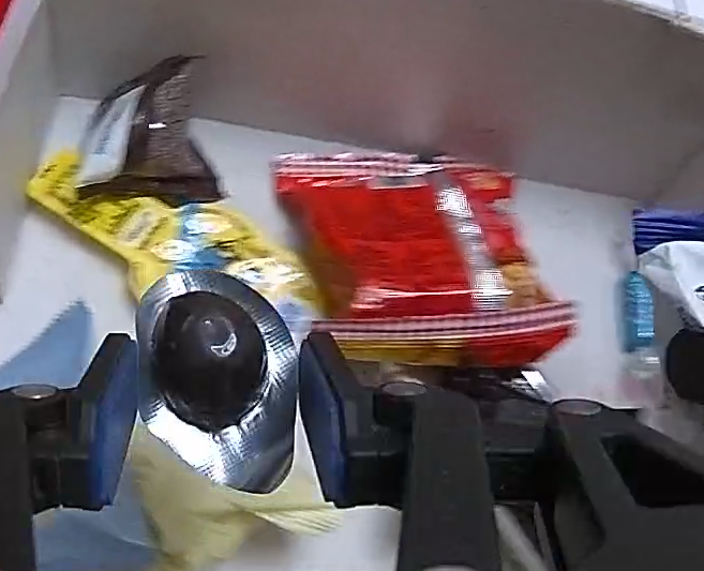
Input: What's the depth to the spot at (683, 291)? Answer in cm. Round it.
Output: 20cm
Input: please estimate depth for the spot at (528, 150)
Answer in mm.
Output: 332mm
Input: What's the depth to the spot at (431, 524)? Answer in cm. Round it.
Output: 8cm
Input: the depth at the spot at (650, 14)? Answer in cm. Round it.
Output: 26cm
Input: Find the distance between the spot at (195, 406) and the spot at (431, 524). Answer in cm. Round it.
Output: 8cm
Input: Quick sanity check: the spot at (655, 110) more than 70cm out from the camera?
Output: no
